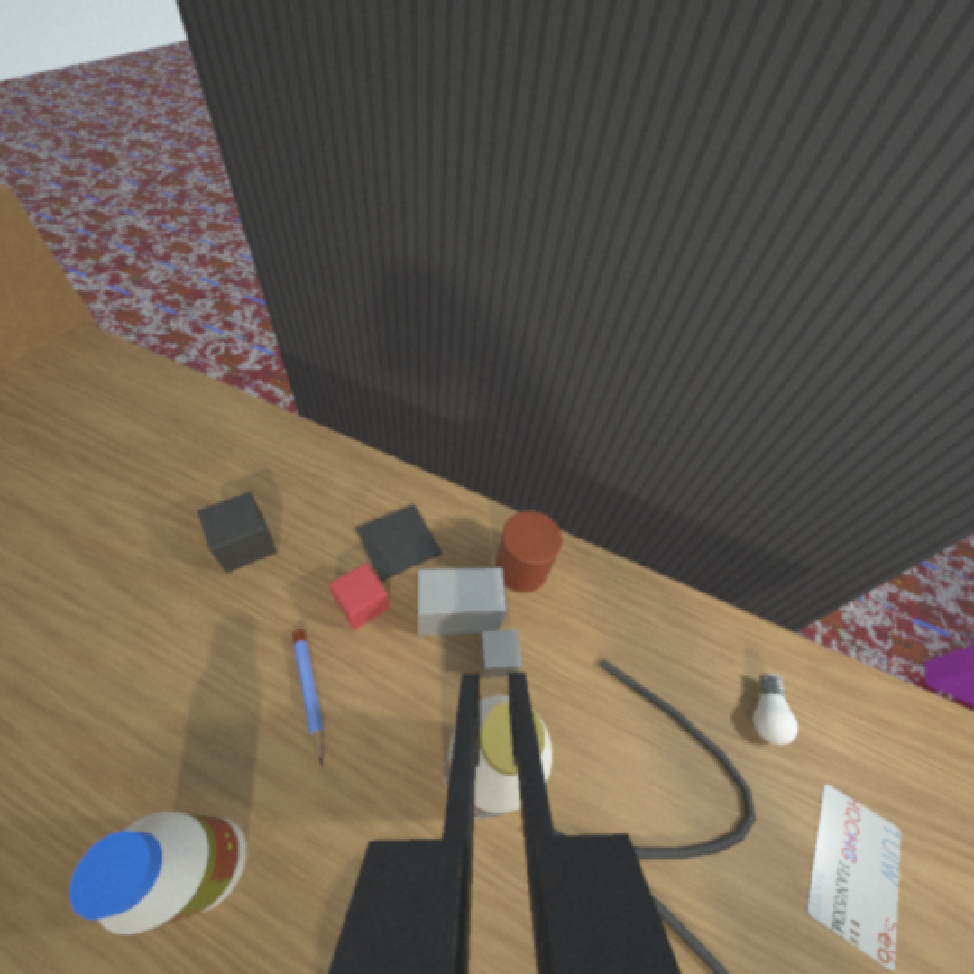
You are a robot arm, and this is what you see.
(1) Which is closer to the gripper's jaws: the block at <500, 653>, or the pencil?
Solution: block
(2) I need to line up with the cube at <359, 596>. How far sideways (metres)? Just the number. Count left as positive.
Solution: 0.102
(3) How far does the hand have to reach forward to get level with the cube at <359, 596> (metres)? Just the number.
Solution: 0.222
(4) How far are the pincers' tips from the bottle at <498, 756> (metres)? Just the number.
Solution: 0.090
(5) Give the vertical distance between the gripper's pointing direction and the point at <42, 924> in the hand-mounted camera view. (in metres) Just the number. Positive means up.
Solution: -0.194
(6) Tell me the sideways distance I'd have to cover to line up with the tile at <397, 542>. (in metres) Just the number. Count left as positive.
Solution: 0.085
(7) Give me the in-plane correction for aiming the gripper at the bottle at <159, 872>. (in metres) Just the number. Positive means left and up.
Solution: (0.152, -0.115)
